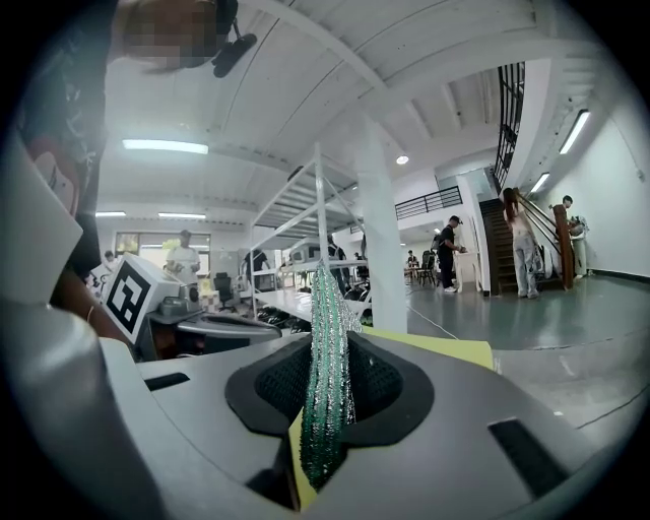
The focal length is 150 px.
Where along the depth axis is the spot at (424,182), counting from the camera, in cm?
Approximately 558.1 cm
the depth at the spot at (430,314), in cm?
Approximately 181.3 cm
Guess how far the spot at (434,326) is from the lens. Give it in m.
Approximately 1.446 m
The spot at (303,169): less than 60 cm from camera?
No
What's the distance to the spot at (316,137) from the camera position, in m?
Approximately 1.889 m
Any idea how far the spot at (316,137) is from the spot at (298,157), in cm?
Approximately 52.3 cm
